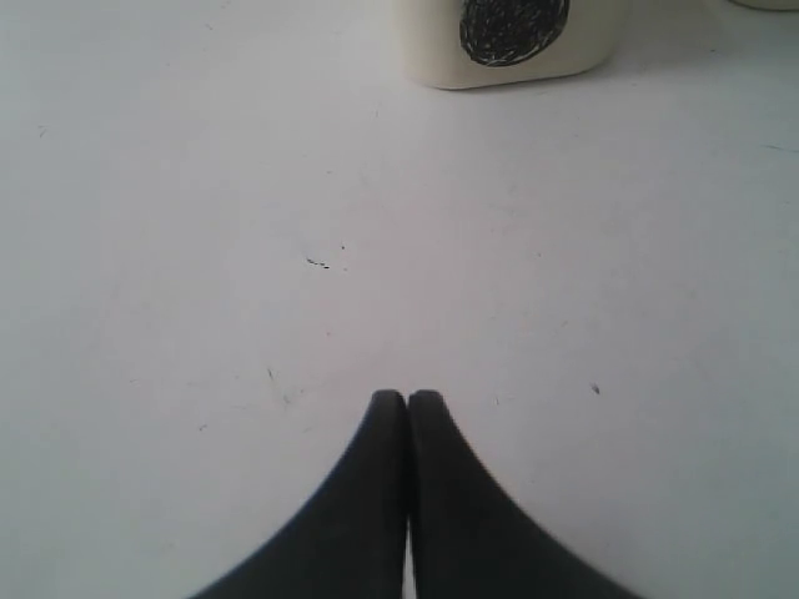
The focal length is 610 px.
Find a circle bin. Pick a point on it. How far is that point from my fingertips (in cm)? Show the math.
Where the fingertips would meet: pixel (405, 435), depth ≈ 12.0 cm
Circle bin: pixel (512, 38), depth ≈ 33.6 cm
Ahead = object depth - fingertip depth = 33.6 - 12.0 = 21.6 cm
Right of the fingertips ≈ 6.1 cm
Down from the fingertips ≈ -15.9 cm
Total distance = √(ahead² + right² + down²) = √(21.6² + 6.1² + (-15.9)²) = 27.5 cm
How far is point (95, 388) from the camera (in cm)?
28.4
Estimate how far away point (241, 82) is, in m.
0.41
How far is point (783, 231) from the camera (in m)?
0.31
